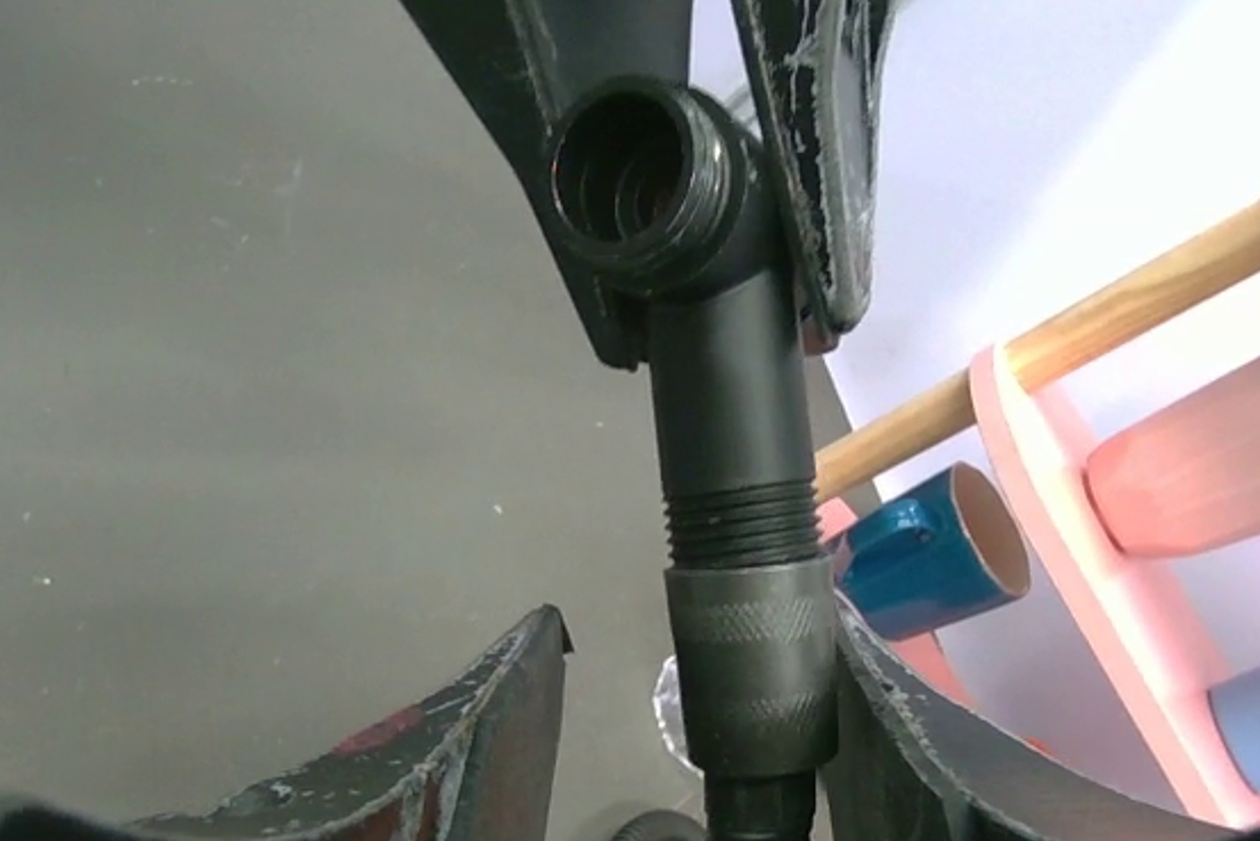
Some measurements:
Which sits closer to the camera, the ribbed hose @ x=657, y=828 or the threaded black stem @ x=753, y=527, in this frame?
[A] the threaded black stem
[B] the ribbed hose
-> A
